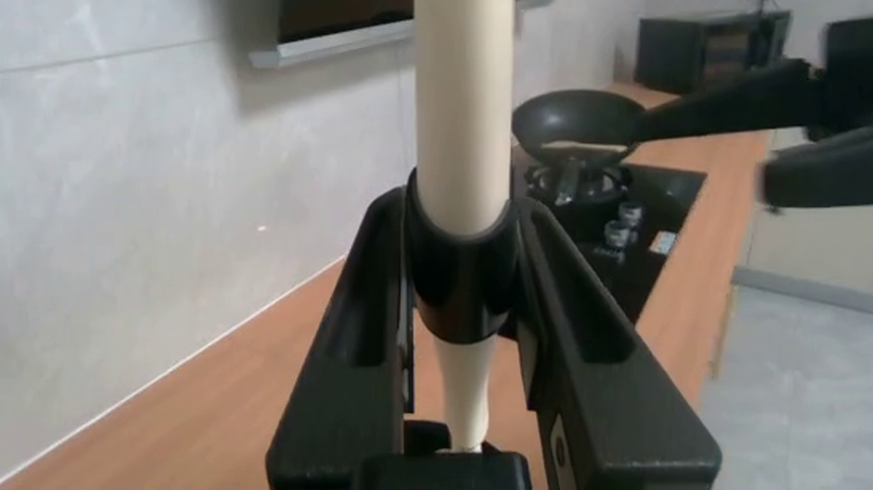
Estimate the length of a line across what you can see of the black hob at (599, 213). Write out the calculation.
True size ≈ 29.4 cm
Endpoints: (527, 177), (670, 249)
Apparent size = √((670 − 527)² + (249 − 177)²) = 160 px
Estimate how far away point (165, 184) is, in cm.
64.4
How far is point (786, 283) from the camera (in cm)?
190.3
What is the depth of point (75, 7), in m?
0.517
